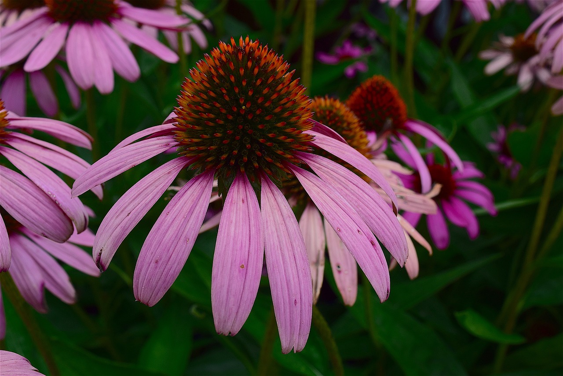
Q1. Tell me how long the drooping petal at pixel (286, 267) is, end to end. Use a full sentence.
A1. Taking its longest dimension, the drooping petal at pixel (286, 267) measures about 4.3 centimeters.

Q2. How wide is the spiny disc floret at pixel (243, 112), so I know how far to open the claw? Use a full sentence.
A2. A grasp on the spiny disc floret at pixel (243, 112) requires a jaw opening of about 3.8 centimeters.

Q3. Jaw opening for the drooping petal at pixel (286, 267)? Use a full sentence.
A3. The real width of the drooping petal at pixel (286, 267) is roughly 1.0 centimeters.

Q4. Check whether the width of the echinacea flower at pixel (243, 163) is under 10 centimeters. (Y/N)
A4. Y

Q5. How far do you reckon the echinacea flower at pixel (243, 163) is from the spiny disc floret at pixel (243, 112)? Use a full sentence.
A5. Taking depth into account, the echinacea flower at pixel (243, 163) and the spiny disc floret at pixel (243, 112) are 1.4 centimeters apart.

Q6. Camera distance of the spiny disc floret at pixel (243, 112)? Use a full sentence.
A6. Measured from the camera, the spiny disc floret at pixel (243, 112) is 19.1 centimeters away.

